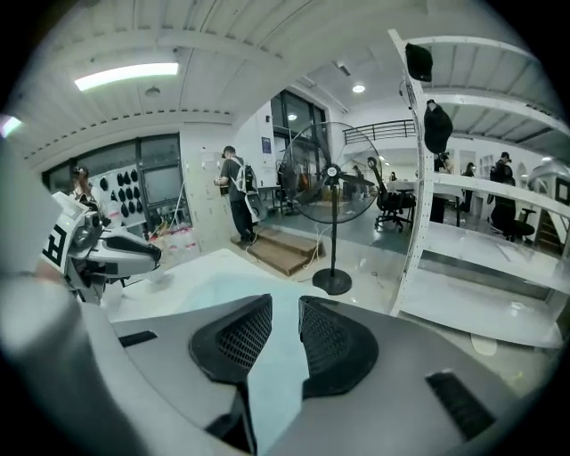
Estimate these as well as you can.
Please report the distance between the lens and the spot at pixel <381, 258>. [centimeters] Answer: That's 126.9 centimeters.
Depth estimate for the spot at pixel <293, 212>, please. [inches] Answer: It's 140.3 inches away.
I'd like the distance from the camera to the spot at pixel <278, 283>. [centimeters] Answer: It's 30.9 centimeters away.
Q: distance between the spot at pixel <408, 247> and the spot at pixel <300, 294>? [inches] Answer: Estimated: 65.3 inches.
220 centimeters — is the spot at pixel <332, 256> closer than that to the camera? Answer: yes
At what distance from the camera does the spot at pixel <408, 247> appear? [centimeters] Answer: About 121.5 centimeters from the camera.
